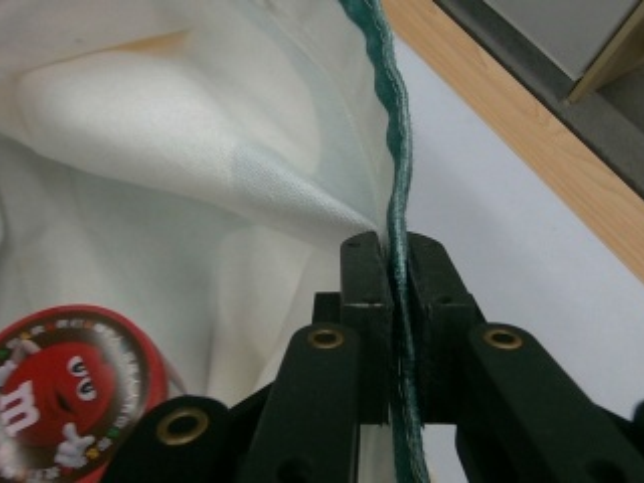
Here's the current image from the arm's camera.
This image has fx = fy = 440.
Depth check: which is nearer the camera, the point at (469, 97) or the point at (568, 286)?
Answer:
The point at (568, 286).
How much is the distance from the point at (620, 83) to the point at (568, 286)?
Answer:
Approx. 57.7 inches.
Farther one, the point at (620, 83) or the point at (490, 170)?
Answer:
The point at (620, 83).
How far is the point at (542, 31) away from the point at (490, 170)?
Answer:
Approx. 48.1 inches.
